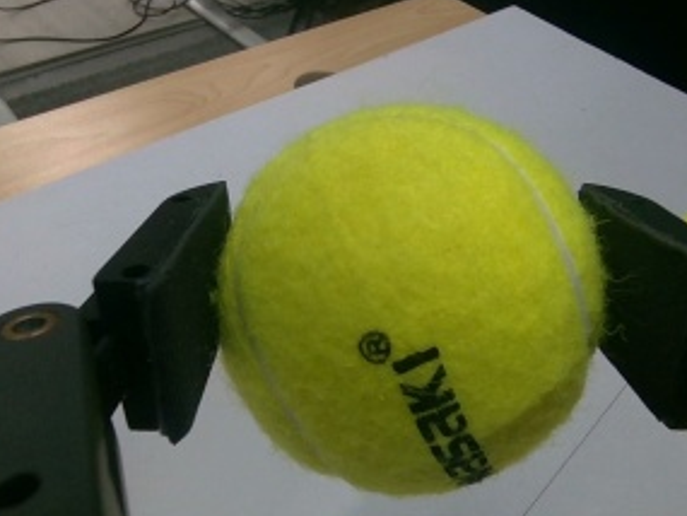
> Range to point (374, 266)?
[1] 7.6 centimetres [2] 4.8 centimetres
[1]
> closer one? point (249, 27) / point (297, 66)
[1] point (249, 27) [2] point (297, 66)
[2]
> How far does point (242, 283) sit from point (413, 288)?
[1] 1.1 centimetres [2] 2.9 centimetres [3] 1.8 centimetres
[2]
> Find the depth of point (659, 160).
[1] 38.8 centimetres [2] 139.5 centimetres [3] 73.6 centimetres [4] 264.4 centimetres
[1]
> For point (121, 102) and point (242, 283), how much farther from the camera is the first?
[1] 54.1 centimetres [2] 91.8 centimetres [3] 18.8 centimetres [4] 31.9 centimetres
[4]
